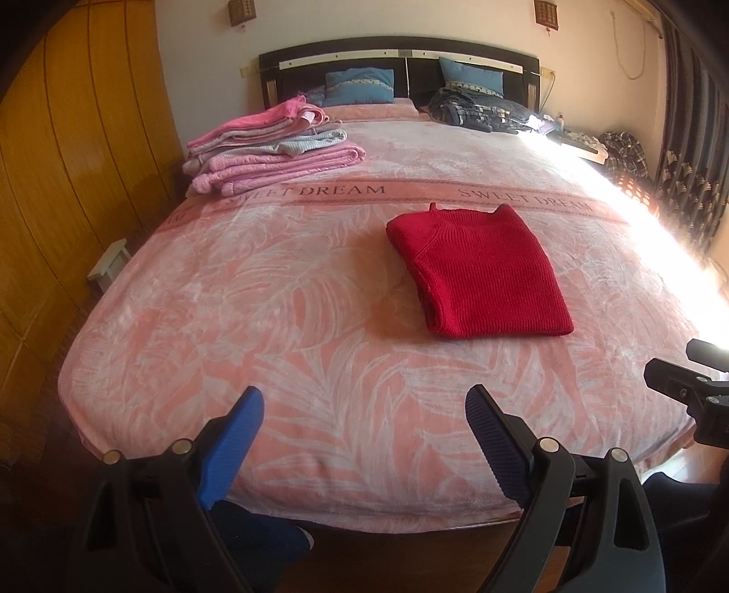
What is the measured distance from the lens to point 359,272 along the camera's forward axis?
40.4cm

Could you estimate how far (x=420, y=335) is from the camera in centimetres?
32.5

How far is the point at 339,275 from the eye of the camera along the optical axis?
1.322 ft

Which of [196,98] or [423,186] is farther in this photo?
[196,98]

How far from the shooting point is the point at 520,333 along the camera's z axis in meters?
0.303

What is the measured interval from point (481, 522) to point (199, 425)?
1.069 ft

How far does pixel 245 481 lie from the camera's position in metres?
0.223

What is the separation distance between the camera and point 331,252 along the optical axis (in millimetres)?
444

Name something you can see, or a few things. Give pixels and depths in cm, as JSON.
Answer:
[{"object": "bed", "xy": [318, 365], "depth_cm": 30.4}]

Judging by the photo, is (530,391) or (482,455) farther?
(530,391)

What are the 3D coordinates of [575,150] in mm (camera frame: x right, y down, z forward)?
(1420, -1069, 1235)

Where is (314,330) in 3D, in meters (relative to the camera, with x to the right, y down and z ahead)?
(-0.060, 0.025, 0.338)

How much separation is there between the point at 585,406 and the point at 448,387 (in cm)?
17.2

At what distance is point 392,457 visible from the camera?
229 mm

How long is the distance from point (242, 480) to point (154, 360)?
224 mm

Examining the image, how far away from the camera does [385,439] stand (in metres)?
0.242

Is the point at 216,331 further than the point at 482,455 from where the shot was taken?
Yes

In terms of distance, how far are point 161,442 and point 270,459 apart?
0.479 feet
